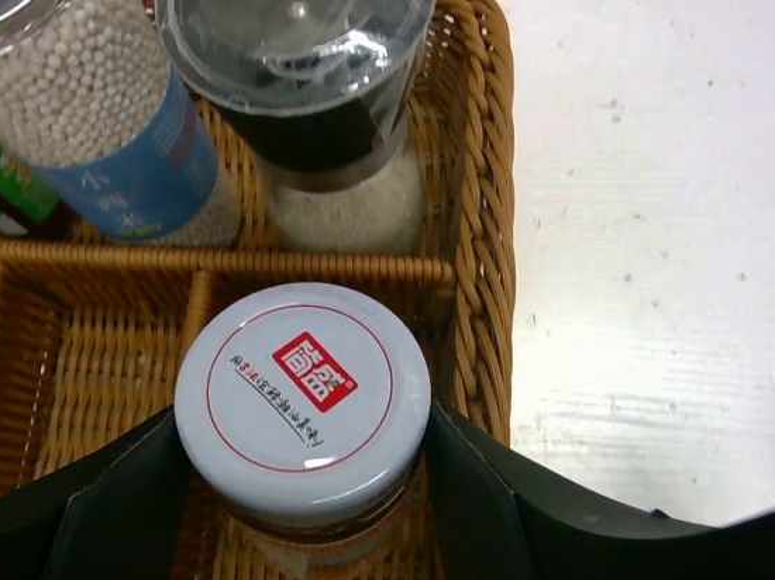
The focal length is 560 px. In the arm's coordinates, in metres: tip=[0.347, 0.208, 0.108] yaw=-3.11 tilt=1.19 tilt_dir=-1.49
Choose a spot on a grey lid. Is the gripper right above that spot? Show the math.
Grey lid: pixel (262, 57)
Spot straight below the gripper: (308, 414)
Offset right in the image ≈ 0.000 m
Offset up in the image ≈ 0.067 m
Image right, in the arm's axes = (cos(yaw), sin(yaw)) = (cos(-3.11), sin(-3.11)) = (-1.000, -0.032)
Image up, in the arm's axes = (-sin(yaw), cos(yaw)) = (0.032, -1.000)
Move = offset right × image right + offset up × image up = 0.000 × (-1.000, -0.032) + 0.067 × (0.032, -1.000) = (0.002, -0.067) m
Goal = tip + move = (0.347, 0.208) + (0.002, -0.067) = (0.349, 0.141) m
Length of the move = √(0.002² + (-0.067)²) = 0.067 m
Lined up (within 0.02 m)? 0.067 ≥ 0.02, so no
